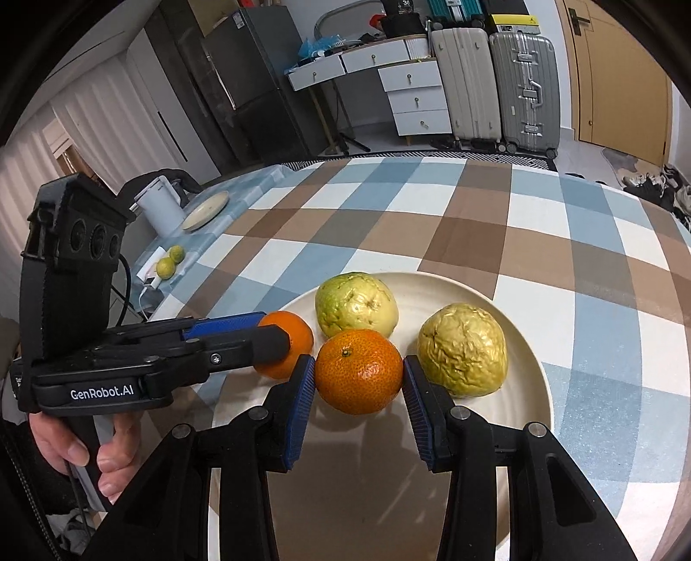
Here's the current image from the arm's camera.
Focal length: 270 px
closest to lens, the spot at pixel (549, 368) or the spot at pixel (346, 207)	the spot at pixel (549, 368)
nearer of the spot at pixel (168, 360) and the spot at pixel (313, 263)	the spot at pixel (168, 360)
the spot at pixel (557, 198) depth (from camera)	8.5 inches
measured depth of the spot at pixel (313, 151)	70.8 inches
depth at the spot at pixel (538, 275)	6.7 inches
